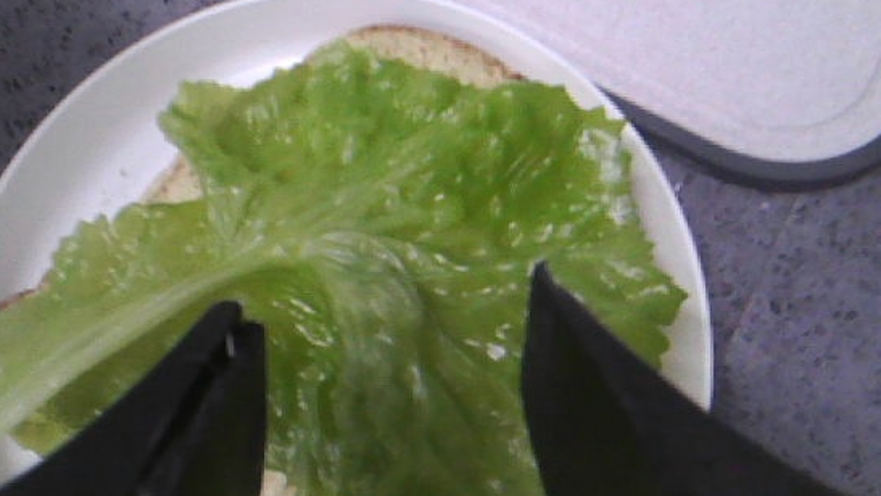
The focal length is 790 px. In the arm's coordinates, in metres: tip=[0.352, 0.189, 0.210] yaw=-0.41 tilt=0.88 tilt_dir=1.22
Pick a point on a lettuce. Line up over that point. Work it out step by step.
Lettuce: pixel (384, 203)
Going straight down, the gripper lands at: (410, 420)
Gap right in the image ≈ -0.004 m
Gap up in the image ≈ 0.047 m
Image right, in the arm's axes = (cos(yaw), sin(yaw)) = (cos(-0.41), sin(-0.41)) = (0.917, -0.399)
Image up, in the arm's axes = (-sin(yaw), cos(yaw)) = (0.399, 0.917)
Move = gap right × image right + gap up × image up = -0.004 × (0.917, -0.399) + 0.047 × (0.399, 0.917) = (0.015, 0.045) m
New position = tip + move = (0.352, 0.189) + (0.015, 0.045) = (0.367, 0.234) m
Distance to move = √(0.015² + 0.045²) = 0.047 m
Lined up before moving (within 0.02 m)? 0.047 ≥ 0.02, so no
